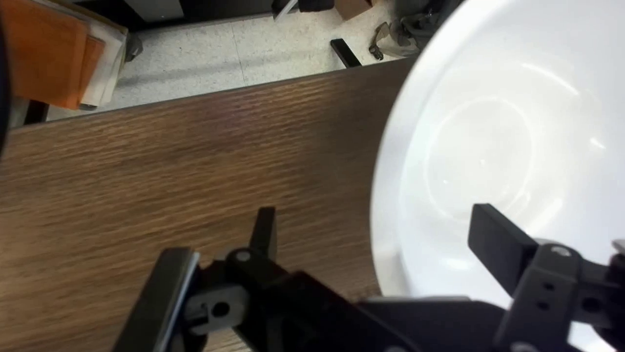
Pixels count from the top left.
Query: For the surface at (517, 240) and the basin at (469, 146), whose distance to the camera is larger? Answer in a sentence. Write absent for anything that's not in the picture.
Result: My answer is the basin at (469, 146).
